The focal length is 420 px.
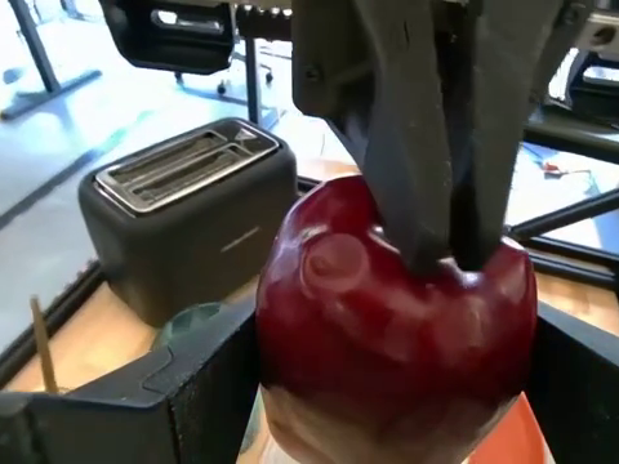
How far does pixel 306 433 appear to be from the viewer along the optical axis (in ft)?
0.305

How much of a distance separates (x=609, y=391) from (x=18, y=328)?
1.854 metres

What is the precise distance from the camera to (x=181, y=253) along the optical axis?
450 millimetres

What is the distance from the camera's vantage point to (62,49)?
3.332m

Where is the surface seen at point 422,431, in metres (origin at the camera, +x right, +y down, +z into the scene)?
(0.022, 0.039, 0.080)

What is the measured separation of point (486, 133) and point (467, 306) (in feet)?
0.114

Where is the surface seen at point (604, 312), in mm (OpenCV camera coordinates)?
(453, 124, 598)

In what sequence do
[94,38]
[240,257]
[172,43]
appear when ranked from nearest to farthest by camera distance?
[172,43] < [240,257] < [94,38]

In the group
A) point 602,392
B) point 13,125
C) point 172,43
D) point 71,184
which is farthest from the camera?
point 13,125

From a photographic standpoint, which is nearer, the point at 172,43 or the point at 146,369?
the point at 146,369

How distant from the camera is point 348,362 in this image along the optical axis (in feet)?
0.253

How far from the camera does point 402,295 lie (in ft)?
0.248

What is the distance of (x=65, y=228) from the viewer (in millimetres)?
1939

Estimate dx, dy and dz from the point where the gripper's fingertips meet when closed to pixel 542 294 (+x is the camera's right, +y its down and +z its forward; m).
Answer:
(0.345, 0.078, 0.513)

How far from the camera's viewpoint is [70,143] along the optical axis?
2.442 meters

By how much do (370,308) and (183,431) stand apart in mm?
36

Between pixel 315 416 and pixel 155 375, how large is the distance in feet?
0.118

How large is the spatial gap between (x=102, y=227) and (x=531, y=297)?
0.459m

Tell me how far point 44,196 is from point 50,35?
2.142m

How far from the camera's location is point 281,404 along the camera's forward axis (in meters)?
0.093

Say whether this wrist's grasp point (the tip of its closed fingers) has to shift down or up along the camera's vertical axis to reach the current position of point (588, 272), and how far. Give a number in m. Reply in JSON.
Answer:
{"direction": "down", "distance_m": 0.046}

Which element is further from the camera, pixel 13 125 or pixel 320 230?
pixel 13 125

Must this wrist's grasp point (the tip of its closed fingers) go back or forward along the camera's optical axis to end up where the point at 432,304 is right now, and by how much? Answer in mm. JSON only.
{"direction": "back", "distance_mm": 33}

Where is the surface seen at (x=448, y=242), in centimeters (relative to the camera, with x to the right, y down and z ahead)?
(2.6, 0.2, 7.6)

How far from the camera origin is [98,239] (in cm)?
48.7

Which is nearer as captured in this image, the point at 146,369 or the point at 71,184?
the point at 146,369

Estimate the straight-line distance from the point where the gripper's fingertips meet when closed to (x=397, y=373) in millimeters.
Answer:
34
